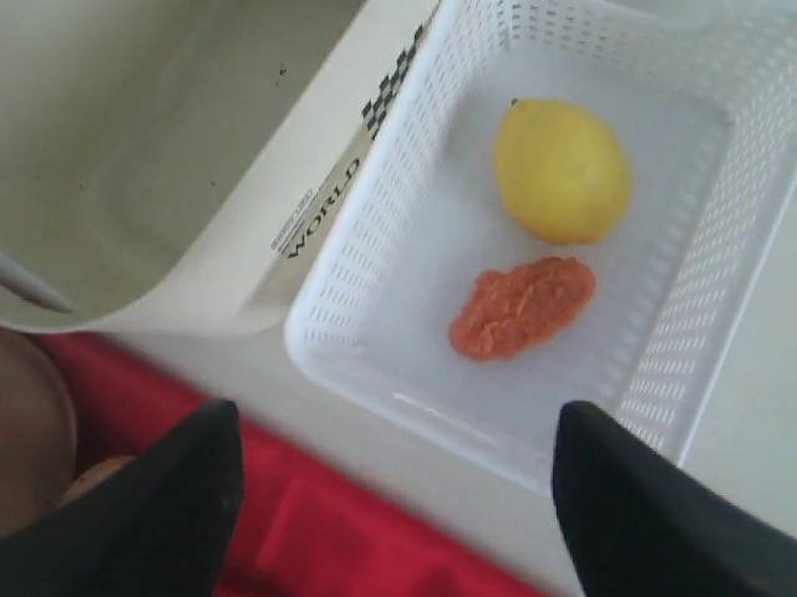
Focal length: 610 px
Operator: Shifting the gripper to the camera's left: is that moving closer to the yellow lemon?
Robot: No.
Operator: Is it true that the yellow lemon is anywhere but the right half of the image?
Robot: No.
